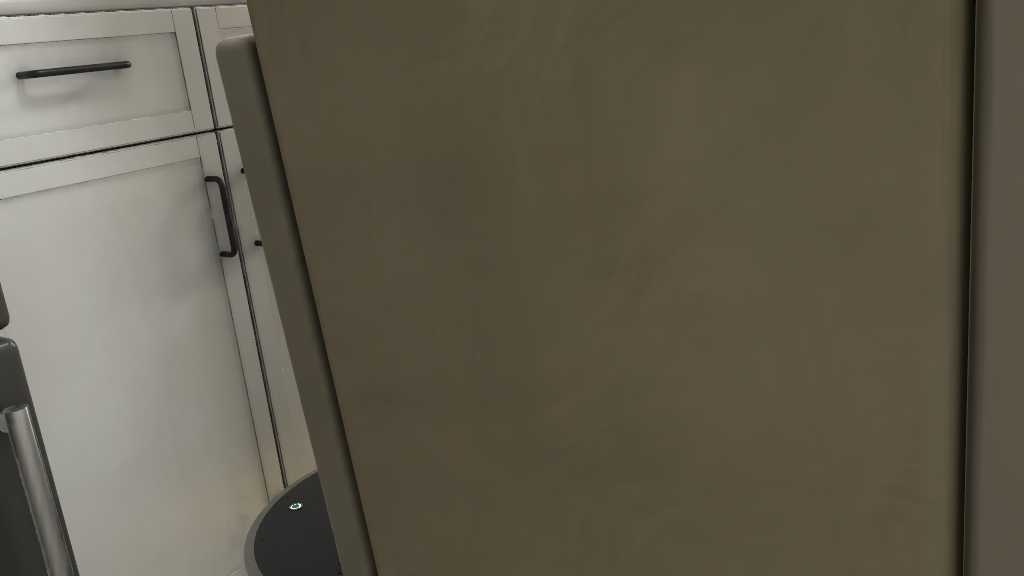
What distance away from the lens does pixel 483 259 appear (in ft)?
1.421

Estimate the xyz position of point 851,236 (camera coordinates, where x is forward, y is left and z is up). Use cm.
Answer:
(33.3, -12.5, 1.9)

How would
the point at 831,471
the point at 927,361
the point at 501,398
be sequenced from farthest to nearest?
the point at 501,398 → the point at 831,471 → the point at 927,361

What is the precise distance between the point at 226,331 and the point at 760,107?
125.9 centimetres

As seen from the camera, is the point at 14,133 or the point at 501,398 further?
the point at 14,133

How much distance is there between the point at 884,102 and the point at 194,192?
124.5 centimetres

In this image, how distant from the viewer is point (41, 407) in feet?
3.986

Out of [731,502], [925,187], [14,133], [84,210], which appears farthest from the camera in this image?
[84,210]

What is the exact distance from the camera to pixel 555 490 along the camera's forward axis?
46.1cm

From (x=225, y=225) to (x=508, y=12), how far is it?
1154 mm

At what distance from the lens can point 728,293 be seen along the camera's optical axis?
1.210 ft

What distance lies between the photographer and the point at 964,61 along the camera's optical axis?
0.300 metres

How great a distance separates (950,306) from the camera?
32.7 centimetres

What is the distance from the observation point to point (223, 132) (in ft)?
4.675

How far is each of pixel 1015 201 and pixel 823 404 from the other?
4.18 inches

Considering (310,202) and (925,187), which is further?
(310,202)

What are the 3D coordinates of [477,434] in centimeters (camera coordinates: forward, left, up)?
(47.8, 1.8, -7.7)

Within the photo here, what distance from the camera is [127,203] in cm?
129.9

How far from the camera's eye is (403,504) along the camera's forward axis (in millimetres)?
533

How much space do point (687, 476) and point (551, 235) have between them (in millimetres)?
126

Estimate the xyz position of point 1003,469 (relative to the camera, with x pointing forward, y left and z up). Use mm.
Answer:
(336, -182, -67)

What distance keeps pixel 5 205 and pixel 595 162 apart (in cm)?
103.4

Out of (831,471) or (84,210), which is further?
(84,210)
